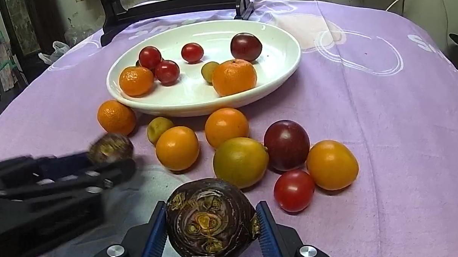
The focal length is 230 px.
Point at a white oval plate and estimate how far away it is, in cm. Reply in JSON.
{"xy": [191, 95], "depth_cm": 26.0}
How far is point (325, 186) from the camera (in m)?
0.154
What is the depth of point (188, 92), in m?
0.265
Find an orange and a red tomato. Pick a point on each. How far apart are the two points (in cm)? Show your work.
Orange: pixel (332, 165), depth ≈ 14.7 cm
Red tomato: pixel (294, 188), depth ≈ 14.8 cm
Gap across the image ≈ 3.2 cm
Depth gap = 14.8 - 14.7 = 0.1 cm
Distance = sqrt(gap across the image^2 + depth gap^2) = sqrt(3.2^2 + 0.1^2) = 3.2 cm
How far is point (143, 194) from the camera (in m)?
0.189
